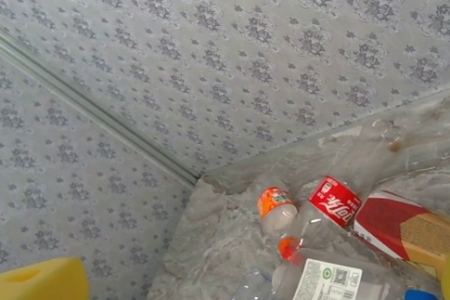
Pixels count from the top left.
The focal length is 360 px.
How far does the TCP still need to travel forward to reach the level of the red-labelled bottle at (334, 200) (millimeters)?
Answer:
327 mm
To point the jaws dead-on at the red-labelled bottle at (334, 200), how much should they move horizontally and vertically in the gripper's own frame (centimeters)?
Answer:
9.7 cm right, 21.2 cm down
